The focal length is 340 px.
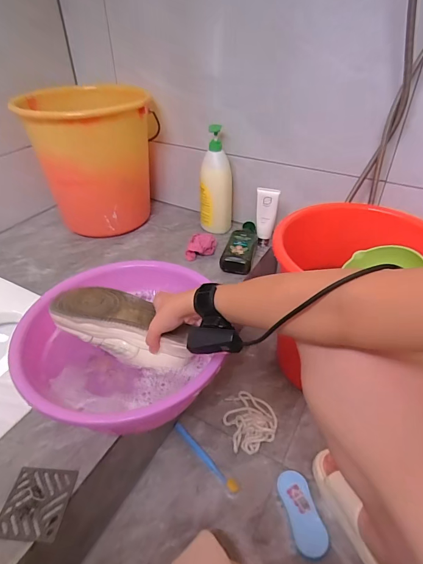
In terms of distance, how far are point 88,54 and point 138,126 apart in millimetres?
334

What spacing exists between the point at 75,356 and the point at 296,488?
46.0 cm

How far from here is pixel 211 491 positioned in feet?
2.114

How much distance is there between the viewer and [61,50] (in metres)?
1.007

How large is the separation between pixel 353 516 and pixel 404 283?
50.6cm

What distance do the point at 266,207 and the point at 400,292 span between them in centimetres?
65.8

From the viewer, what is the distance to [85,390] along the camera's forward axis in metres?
0.528

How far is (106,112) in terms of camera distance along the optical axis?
815 millimetres

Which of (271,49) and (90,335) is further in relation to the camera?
(271,49)

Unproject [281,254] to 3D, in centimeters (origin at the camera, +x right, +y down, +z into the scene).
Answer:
(13.2, -5.3, 65.3)

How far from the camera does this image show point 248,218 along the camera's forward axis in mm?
1065

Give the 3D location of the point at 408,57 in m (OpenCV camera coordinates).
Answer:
(0.337, -0.384, 0.589)

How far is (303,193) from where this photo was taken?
36.74 inches

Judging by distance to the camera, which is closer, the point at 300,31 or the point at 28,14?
the point at 300,31

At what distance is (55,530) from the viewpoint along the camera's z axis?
1.463 feet

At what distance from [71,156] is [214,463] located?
2.561ft

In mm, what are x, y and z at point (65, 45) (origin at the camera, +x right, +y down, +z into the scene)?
(-421, -682, 994)

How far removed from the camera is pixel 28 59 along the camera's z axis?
102.8 cm

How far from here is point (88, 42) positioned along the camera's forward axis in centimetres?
97.4

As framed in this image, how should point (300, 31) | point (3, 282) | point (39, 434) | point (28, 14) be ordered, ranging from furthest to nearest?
1. point (28, 14)
2. point (3, 282)
3. point (300, 31)
4. point (39, 434)

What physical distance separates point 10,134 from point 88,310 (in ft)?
2.757

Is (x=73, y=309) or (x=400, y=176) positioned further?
(x=400, y=176)

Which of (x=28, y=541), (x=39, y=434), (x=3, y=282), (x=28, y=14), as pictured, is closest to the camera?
(x=28, y=541)
